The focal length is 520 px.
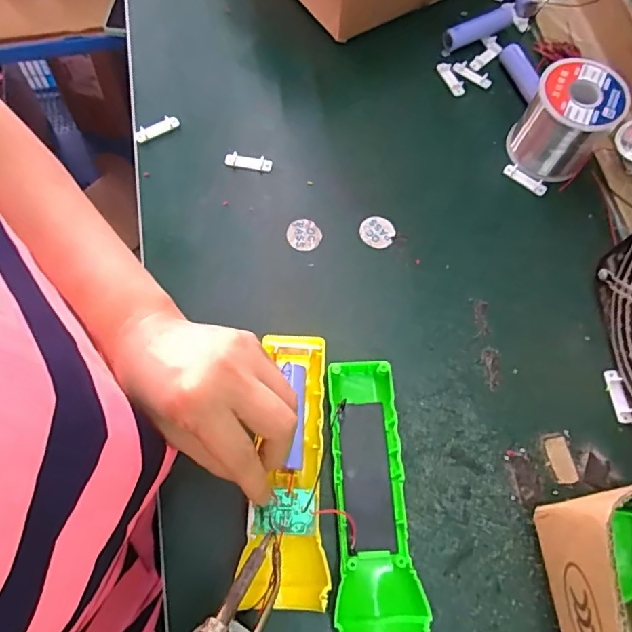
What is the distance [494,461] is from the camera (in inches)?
13.59

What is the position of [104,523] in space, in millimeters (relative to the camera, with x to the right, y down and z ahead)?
(-88, 86, 217)

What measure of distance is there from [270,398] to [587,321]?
0.842 feet

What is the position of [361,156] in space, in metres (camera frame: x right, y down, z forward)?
(0.038, -0.132, 0.433)

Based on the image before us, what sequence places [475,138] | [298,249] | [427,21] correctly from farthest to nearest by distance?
[427,21] > [475,138] > [298,249]

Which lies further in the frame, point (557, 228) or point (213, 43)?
point (213, 43)

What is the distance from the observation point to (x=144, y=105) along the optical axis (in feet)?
1.458

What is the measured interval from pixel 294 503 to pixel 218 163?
0.272 m

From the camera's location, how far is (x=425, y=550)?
12.74 inches

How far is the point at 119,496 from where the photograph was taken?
22.7 centimetres

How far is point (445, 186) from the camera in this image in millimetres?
425

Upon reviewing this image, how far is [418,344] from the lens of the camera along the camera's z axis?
1.234 feet

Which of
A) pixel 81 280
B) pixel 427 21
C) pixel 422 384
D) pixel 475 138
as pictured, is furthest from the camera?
pixel 427 21

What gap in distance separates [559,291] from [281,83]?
296 mm

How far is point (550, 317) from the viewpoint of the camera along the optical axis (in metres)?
0.386

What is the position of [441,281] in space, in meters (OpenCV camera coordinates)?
(0.095, -0.026, 0.396)

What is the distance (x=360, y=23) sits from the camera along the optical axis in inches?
18.37

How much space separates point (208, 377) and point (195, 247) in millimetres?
167

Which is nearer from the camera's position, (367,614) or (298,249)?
(367,614)

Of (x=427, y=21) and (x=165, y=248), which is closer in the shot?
(x=165, y=248)

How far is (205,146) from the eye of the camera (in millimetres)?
431

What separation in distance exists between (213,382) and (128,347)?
56mm

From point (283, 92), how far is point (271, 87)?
0.013m
